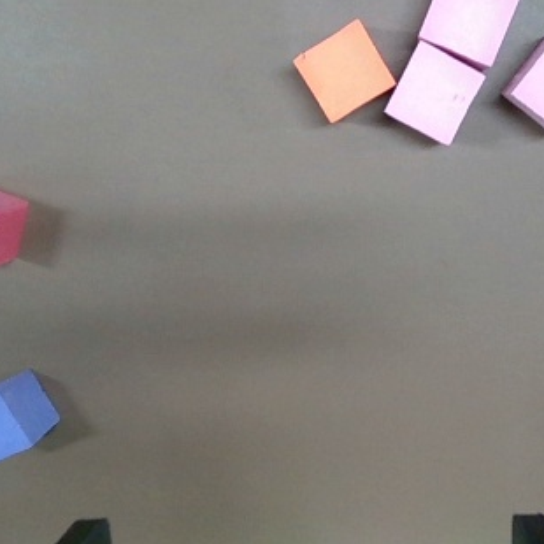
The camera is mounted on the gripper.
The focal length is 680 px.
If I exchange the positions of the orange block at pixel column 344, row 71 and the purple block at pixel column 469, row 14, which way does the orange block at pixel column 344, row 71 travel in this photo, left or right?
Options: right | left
right

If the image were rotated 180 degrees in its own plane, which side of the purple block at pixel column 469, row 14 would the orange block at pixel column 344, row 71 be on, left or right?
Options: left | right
right

